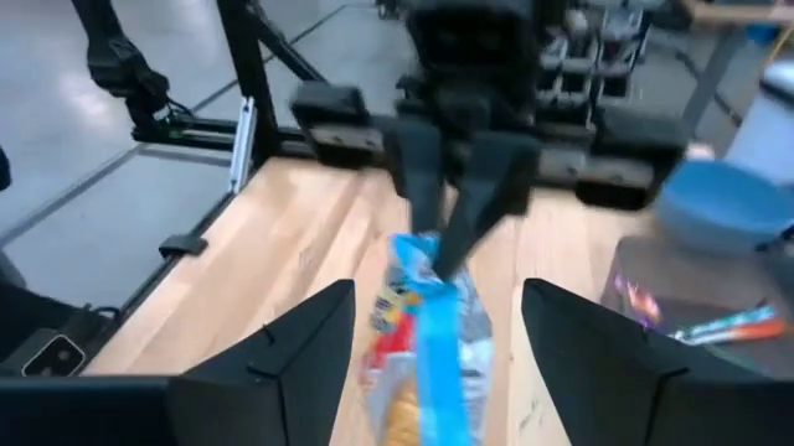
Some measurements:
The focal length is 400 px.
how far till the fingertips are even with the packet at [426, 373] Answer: 1.8 cm
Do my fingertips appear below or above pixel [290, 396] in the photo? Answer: above
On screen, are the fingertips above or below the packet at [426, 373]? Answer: above
